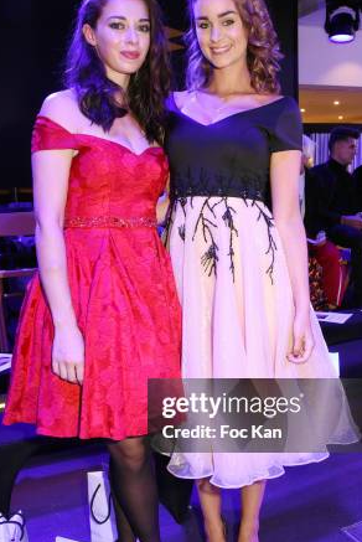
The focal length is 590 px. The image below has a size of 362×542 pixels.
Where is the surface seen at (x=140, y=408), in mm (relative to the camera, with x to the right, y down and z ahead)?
(-96, 329, 1415)

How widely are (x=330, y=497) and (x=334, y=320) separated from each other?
1.00 meters

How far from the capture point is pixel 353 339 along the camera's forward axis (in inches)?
118

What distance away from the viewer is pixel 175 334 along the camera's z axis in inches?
60.9

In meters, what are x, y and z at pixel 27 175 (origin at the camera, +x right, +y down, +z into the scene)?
(-1.35, -0.84, 5.33)

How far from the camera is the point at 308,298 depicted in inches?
64.7

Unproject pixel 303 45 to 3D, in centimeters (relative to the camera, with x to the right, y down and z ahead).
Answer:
(154, -284, 750)

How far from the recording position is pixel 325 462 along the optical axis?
2525 millimetres

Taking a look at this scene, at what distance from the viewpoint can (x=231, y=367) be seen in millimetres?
1536

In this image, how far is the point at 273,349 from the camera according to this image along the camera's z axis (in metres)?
1.63

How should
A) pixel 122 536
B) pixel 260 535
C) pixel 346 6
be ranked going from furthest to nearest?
pixel 346 6
pixel 260 535
pixel 122 536

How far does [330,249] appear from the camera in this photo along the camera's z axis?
4.42 metres

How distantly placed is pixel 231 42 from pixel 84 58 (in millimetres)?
390

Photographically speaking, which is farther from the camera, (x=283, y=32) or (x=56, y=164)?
(x=283, y=32)

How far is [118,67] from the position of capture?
1488 millimetres

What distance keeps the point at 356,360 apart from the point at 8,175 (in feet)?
12.1

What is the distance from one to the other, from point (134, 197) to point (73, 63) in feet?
1.25

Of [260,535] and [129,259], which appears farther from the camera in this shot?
[260,535]

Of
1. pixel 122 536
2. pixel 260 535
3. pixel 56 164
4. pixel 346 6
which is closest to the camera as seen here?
pixel 56 164

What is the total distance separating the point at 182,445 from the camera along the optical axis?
1635mm

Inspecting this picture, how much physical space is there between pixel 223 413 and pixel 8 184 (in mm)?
4195

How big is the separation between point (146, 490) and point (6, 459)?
55cm

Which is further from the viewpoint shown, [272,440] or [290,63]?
[290,63]
